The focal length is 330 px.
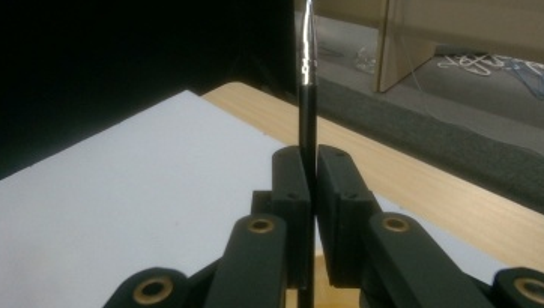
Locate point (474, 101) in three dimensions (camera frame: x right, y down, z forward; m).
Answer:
(1.039, -0.270, 1.651)

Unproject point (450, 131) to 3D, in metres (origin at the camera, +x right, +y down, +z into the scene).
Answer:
(0.827, -0.105, 1.496)

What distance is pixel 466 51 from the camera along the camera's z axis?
208.2 cm

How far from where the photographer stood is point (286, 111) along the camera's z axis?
519mm

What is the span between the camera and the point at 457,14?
1.361 m

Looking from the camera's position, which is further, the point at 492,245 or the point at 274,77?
the point at 274,77

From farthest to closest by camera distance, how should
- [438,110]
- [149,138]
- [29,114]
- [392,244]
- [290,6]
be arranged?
[438,110] > [290,6] > [29,114] > [149,138] > [392,244]

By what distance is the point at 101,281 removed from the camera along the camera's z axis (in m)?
0.297

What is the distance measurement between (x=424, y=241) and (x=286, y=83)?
1372mm

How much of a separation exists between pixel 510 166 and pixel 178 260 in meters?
1.487

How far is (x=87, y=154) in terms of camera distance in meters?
0.448

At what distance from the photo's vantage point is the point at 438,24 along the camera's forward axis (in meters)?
1.440

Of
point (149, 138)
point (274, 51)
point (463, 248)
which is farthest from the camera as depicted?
point (274, 51)

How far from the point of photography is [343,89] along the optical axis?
187.4 cm

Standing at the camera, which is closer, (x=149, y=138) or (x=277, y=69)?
(x=149, y=138)

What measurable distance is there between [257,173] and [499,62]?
217.7 centimetres

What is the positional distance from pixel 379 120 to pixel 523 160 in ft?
2.026

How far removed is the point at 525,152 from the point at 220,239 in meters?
1.506

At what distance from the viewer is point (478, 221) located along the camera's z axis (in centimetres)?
32.4

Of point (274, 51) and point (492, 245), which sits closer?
point (492, 245)

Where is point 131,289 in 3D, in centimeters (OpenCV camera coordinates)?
(-2.4, 2.3, 5.7)

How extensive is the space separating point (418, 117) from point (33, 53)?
1.522 m

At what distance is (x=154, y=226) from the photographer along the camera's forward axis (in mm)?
340
